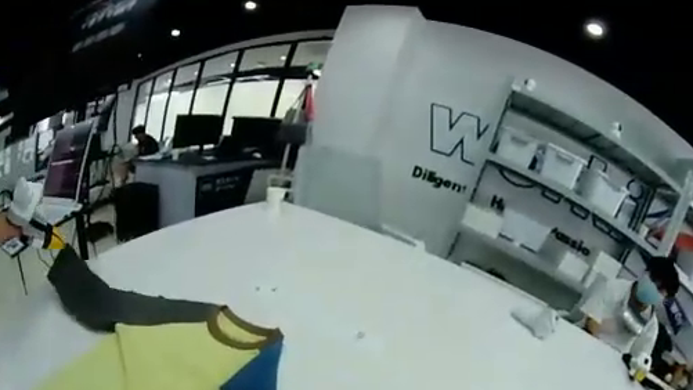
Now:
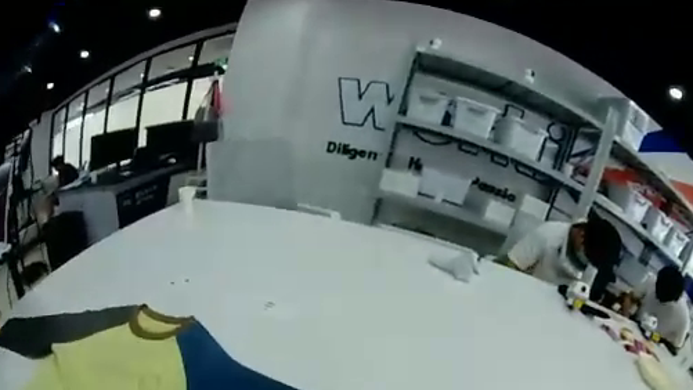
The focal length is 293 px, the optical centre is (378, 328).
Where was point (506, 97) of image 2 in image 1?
[592, 148]
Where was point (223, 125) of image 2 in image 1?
[312, 130]
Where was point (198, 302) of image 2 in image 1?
[277, 313]
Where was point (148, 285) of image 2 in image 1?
[227, 284]
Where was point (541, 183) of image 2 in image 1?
[616, 241]
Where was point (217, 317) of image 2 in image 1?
[302, 336]
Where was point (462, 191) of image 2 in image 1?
[540, 238]
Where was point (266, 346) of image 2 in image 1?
[351, 378]
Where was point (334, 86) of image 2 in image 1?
[426, 111]
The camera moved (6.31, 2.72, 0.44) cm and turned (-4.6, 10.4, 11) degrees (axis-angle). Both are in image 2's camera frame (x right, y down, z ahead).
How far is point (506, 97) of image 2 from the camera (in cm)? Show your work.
Match in image 1: (592, 148)
Lens distortion: too large to triangulate
Estimated depth ≈ 171.9 cm
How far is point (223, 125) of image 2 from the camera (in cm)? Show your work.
Match in image 1: (312, 130)
Lens distortion: too large to triangulate
Estimated depth ≈ 192.1 cm
